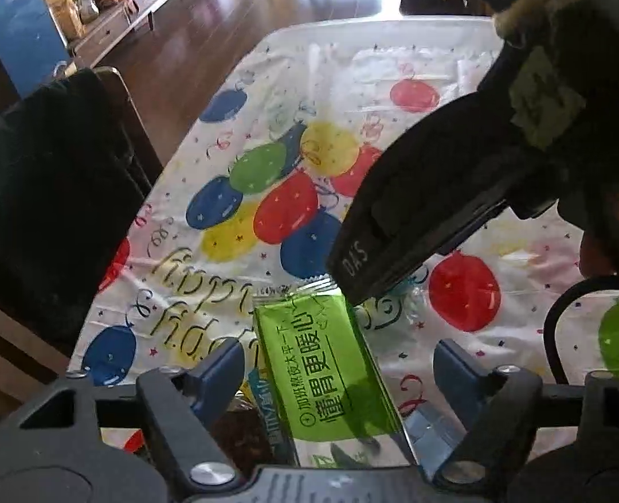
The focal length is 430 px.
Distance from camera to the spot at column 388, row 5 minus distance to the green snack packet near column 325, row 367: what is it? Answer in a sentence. Relative to the green snack packet near column 325, row 367, the spot at column 388, row 5 is further back by 81.2 inches.
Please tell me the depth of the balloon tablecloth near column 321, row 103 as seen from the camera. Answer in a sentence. The camera's distance to the balloon tablecloth near column 321, row 103 comes out to 13.3 inches.
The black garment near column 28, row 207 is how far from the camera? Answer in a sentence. The picture puts the black garment near column 28, row 207 at a depth of 16.1 inches.
